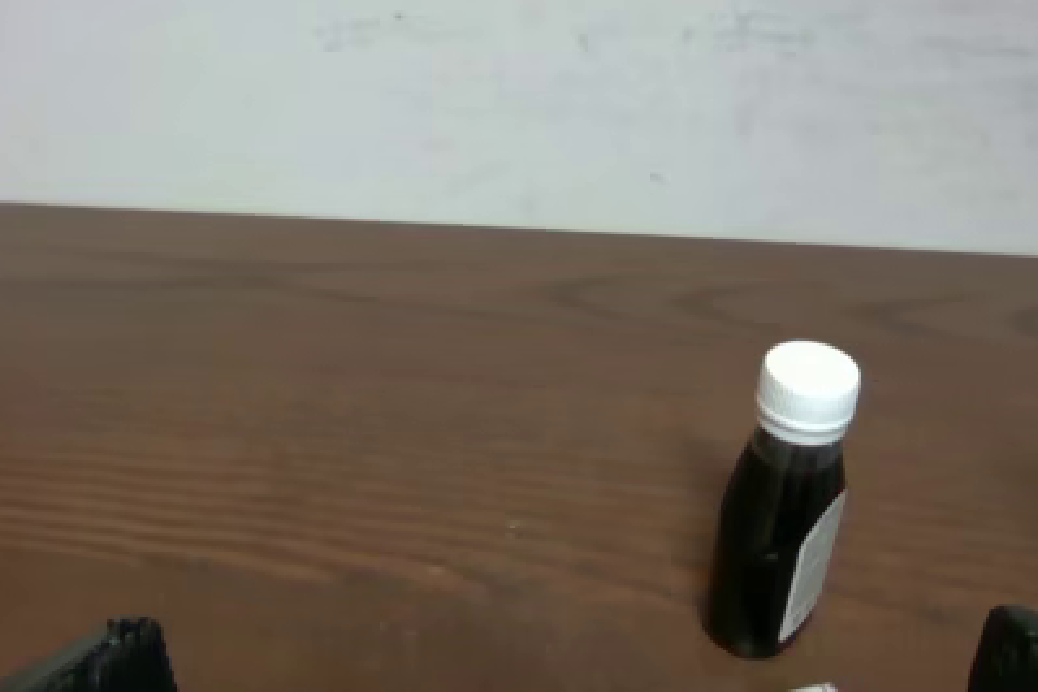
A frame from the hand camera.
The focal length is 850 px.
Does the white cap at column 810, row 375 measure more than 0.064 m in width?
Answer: no
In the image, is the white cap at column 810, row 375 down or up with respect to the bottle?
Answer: up
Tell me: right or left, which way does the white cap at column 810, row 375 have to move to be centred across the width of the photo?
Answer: left
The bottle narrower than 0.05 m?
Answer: yes
